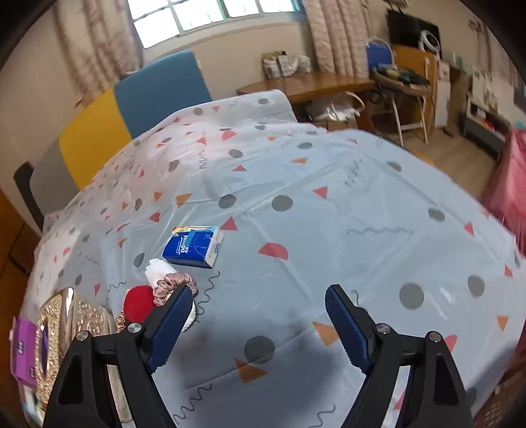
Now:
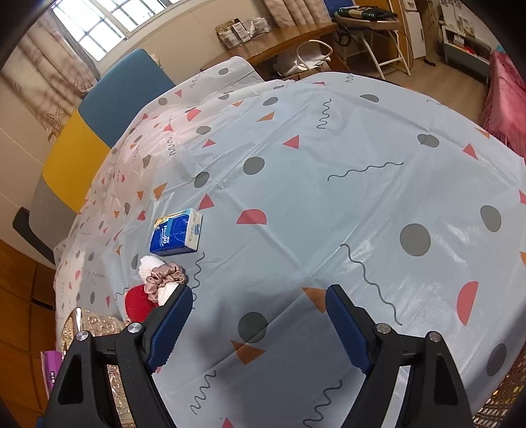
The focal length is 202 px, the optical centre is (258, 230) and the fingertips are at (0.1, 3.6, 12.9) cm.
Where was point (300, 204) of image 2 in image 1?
[321, 249]
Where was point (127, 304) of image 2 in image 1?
[127, 301]
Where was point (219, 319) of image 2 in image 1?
[226, 337]
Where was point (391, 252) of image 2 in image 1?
[390, 302]
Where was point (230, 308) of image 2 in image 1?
[239, 328]
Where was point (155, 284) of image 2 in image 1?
[166, 289]
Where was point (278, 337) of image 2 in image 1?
[284, 362]
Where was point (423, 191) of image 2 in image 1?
[425, 257]
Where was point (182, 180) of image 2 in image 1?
[208, 197]
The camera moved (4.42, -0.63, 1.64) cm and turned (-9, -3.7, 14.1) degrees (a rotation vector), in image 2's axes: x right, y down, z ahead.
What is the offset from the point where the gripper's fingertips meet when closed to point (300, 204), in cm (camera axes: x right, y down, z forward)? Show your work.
Match in image 1: (321, 249)
Lens distortion: small
With the camera's turn undone = (321, 249) rotated by (9, 3.7, -14.1) degrees = (335, 200)
Shift in x = 335 - 300 = 35 px
Pixels from centre = 335 - 258 = 77 px
Depth = (focal length · move right - pixels from centre · move ahead) / shift = (202 · 4.42 - 77 · 1.64) / 35 = (892.84 - 126.28) / 35 = 766.56 / 35 = 21.9 cm
Right of the camera ≈ 4.7 cm
Down from the camera ≈ -2.9 cm
Offset = (right, down, depth) - fingertips = (4.7, -2.9, 21.9) - (0.1, 3.6, 12.9) = (4.6, -6.5, 9.0) cm
Between the fingers? no
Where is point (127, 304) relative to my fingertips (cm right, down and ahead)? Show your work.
Match in image 1: (127, 301)
Lens distortion: too large to triangulate
Depth ≈ 20.3 cm
Right of the camera ≈ -16.6 cm
Down from the camera ≈ 9.4 cm
Offset = (right, down, depth) - fingertips = (-16.6, 9.4, 20.3) - (0.1, 3.6, 12.9) = (-16.7, 5.8, 7.4) cm
Between the fingers? no
